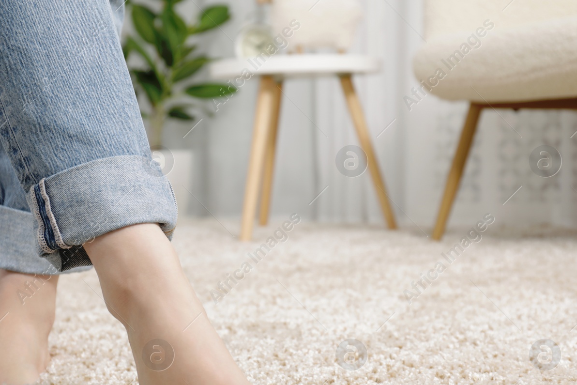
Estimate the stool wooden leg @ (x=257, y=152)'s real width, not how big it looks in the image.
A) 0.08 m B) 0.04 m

B

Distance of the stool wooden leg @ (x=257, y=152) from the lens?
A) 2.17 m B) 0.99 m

A

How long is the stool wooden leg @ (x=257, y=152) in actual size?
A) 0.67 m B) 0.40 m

B

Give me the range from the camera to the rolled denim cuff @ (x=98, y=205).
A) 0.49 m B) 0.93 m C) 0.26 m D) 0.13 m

B

